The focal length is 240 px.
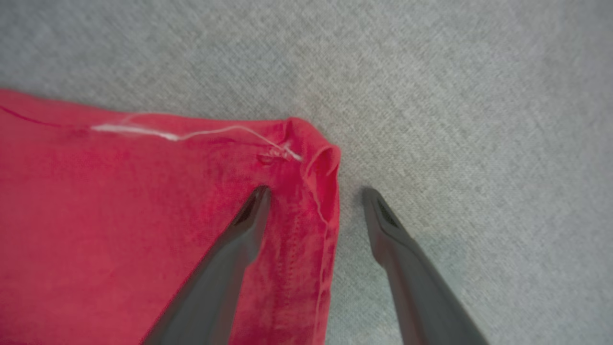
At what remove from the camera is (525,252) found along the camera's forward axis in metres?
0.117

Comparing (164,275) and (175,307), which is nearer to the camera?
(175,307)

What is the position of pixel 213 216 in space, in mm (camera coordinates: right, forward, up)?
(-36, 92, -18)

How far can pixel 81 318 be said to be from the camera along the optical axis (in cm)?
9.2

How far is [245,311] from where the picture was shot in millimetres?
103

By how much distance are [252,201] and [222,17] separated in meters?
0.062

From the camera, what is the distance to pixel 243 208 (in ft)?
0.274

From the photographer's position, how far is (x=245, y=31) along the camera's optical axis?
3.01 inches

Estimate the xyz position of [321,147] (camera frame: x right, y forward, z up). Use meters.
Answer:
(0.006, 0.083, 0.008)

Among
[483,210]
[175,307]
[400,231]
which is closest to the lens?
[175,307]

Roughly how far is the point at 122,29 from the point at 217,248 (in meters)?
0.075

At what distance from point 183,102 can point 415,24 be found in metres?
0.087

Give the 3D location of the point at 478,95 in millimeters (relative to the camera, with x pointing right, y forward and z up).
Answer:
(71, 94, 31)

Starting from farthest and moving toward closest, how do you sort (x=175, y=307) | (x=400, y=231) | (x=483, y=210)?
(x=483, y=210), (x=400, y=231), (x=175, y=307)

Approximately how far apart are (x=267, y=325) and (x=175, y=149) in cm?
8.5

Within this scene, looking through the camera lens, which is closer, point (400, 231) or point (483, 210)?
point (400, 231)

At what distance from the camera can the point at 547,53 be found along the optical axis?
95mm

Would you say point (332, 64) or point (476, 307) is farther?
point (476, 307)

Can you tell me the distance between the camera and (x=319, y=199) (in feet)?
0.294

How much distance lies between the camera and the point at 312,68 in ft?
0.269

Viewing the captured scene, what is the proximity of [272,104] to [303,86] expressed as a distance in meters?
0.013

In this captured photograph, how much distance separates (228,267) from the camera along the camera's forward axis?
6.6 cm

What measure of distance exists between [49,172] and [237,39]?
0.266 feet
